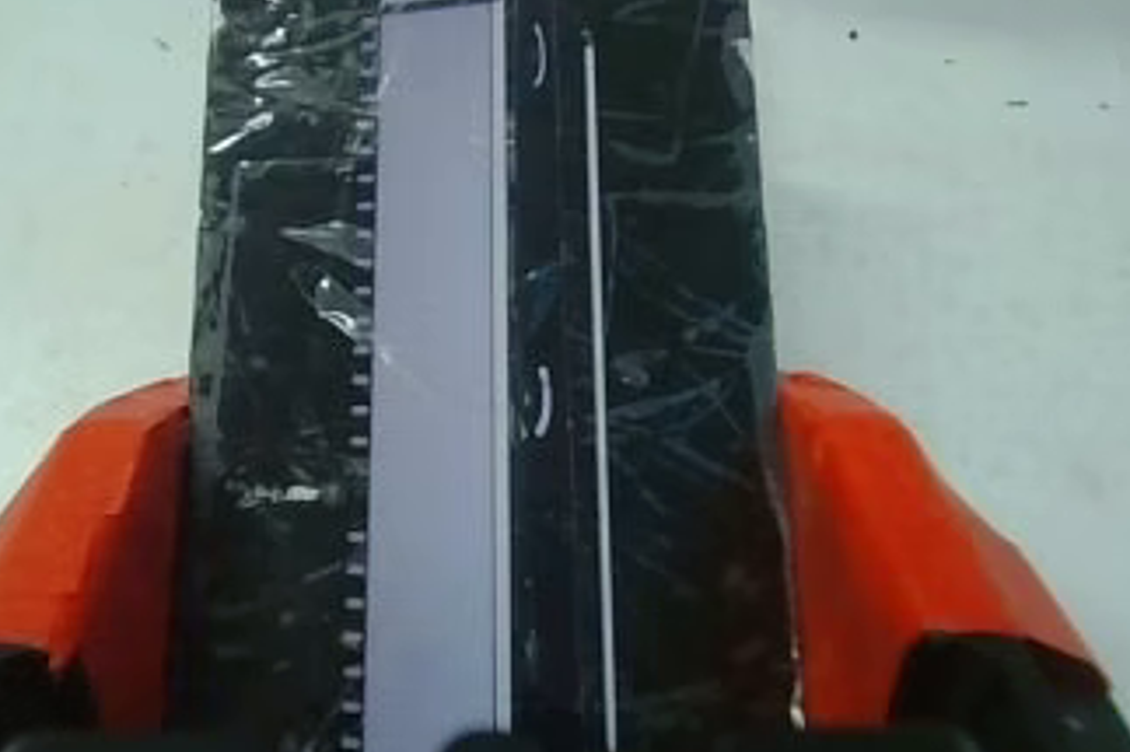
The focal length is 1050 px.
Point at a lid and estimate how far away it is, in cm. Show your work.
Location: (488, 323)
Edges: (198, 337), (769, 351)
Size in the image = √((769 − 198)² + (351 − 337)²) = 571 px
Actual size ≈ 6.1 cm
Distance from the camera = focal length × actual size ÷ size in the image = 1050 × 6.1 ÷ 571 = 11.2 cm
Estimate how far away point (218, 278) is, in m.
0.115
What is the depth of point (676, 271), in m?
0.114
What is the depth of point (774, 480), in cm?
10.8
